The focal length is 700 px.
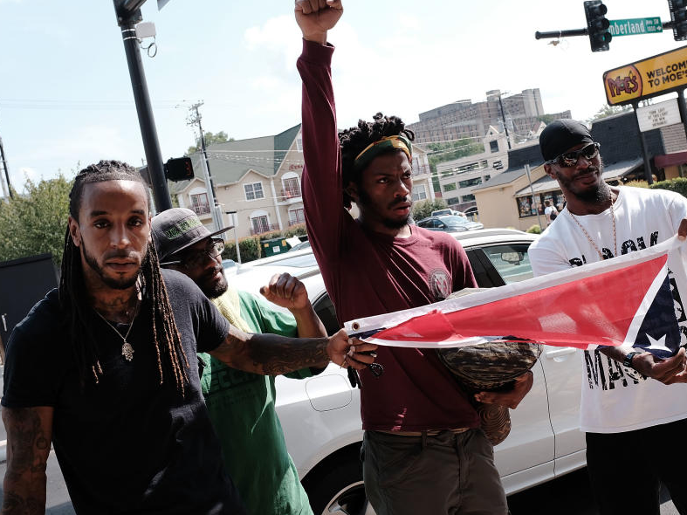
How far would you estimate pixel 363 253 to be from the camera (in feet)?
8.32

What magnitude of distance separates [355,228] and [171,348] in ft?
2.76

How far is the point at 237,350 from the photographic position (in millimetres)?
2445

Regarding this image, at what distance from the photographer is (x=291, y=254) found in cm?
515

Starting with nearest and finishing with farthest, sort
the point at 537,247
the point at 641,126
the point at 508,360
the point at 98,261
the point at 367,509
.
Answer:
the point at 98,261 → the point at 508,360 → the point at 537,247 → the point at 367,509 → the point at 641,126

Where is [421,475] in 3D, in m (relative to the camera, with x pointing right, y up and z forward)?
(0.27, -0.75, 2.41)

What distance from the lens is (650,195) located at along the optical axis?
2.98m

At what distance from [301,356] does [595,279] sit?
1.13 metres

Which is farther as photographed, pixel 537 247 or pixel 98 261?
pixel 537 247

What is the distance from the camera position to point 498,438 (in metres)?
2.65

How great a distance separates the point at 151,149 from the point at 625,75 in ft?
84.0

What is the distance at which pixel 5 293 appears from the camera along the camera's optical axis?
40.9 feet

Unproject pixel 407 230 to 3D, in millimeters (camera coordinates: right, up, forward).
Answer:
(243, 102, 2670)

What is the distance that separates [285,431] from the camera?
3691 millimetres

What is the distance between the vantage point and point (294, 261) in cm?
483

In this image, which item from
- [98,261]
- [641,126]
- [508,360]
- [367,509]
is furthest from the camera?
[641,126]

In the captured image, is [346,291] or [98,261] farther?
[346,291]

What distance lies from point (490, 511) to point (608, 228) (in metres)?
1.29

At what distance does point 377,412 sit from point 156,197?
23.8 feet

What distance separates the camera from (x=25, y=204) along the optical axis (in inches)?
1234

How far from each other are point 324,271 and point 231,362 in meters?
0.47

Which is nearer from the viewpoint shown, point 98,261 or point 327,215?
point 98,261

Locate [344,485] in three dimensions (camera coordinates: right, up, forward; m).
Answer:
(0.01, -1.25, 3.83)
